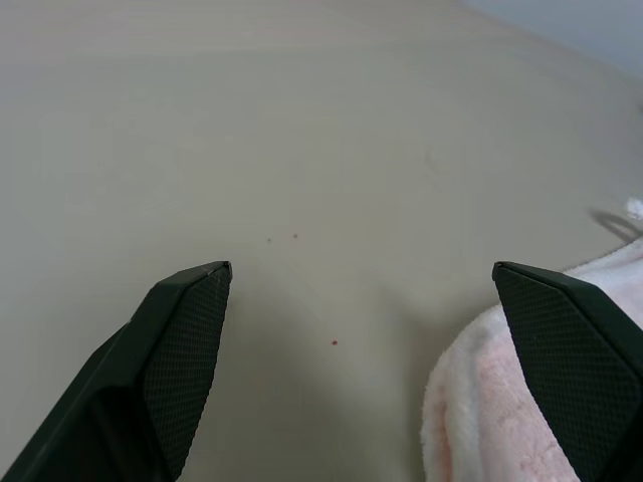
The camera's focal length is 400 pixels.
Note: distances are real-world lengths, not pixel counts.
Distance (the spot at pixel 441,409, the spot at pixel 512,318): 5.1 cm
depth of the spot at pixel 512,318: 9.6 cm
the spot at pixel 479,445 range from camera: 12.2 cm
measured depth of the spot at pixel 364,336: 14.6 cm
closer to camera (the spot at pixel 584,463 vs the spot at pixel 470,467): the spot at pixel 584,463
